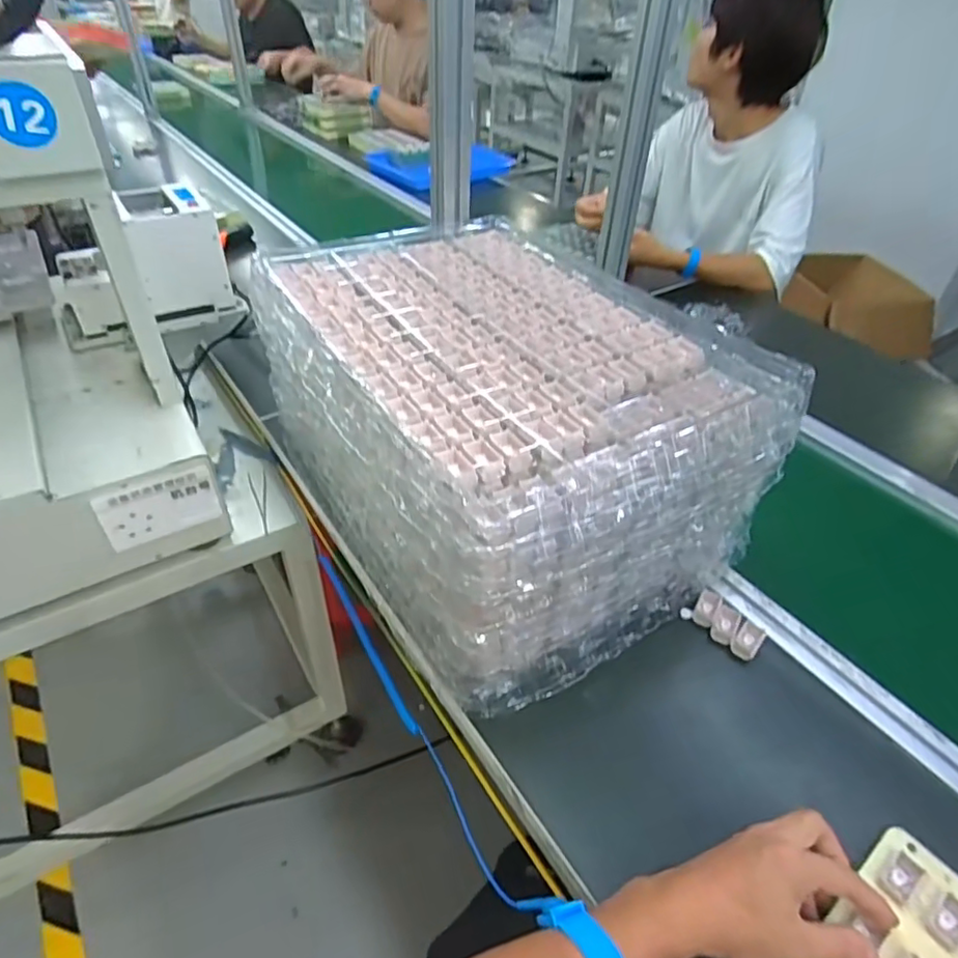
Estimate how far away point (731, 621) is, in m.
0.602
